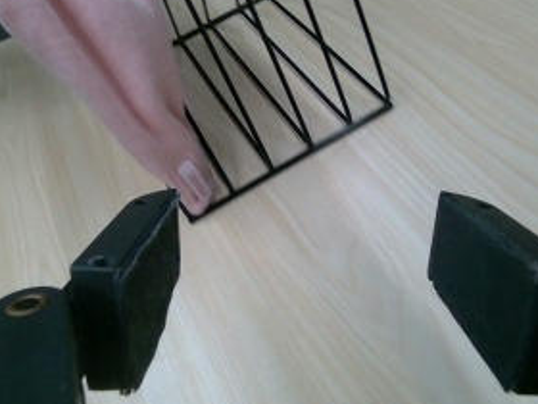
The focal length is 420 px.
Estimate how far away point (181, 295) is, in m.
0.251
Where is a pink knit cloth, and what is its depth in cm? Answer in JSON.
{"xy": [73, 2], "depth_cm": 18.8}
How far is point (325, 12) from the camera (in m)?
0.365
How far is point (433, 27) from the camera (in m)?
0.323
